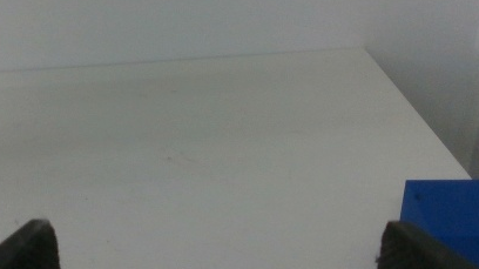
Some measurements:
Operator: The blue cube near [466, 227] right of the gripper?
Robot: yep
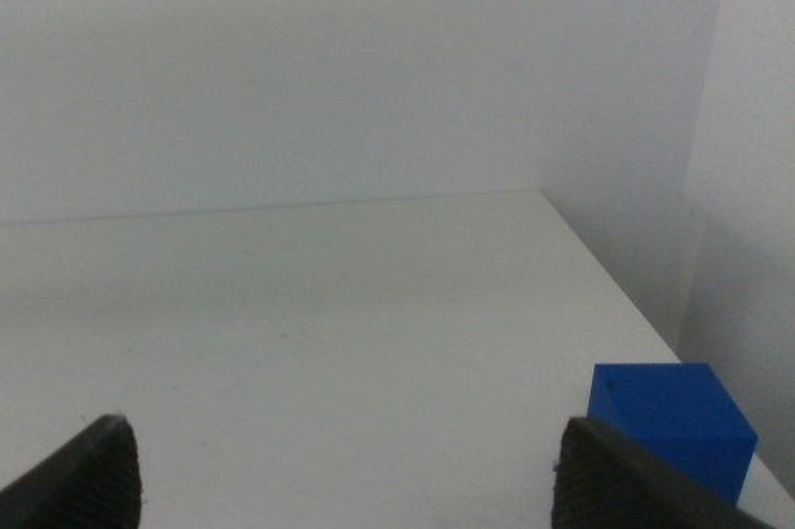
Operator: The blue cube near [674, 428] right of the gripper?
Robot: yep
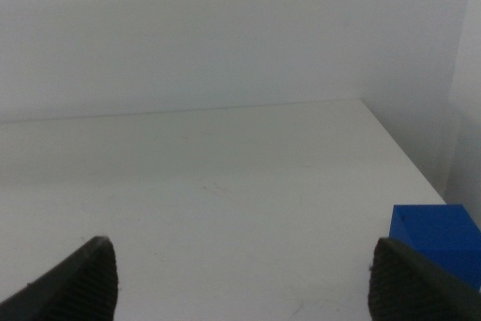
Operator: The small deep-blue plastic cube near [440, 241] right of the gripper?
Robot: yep
